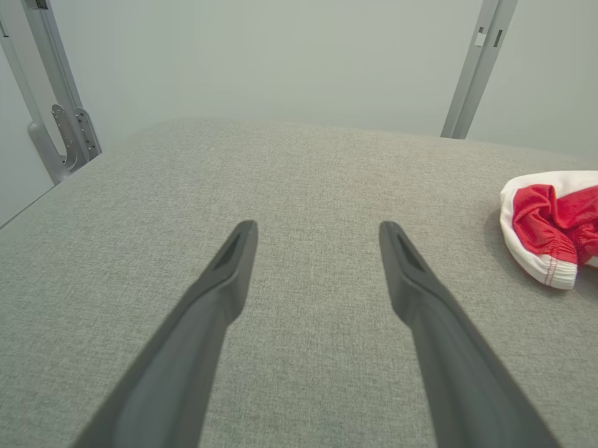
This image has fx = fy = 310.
Tell me how far into the scene pixel column 585, row 93 sits, measured from the camera. Report lengths in cm.
Answer: 67.5 cm
What's the distance to pixel column 387, row 57 from the camera position? Report lengths in cm.
Answer: 67.6 cm
please estimate depth for pixel column 34, row 94
Report lengths in cm.
Answer: 69.6 cm
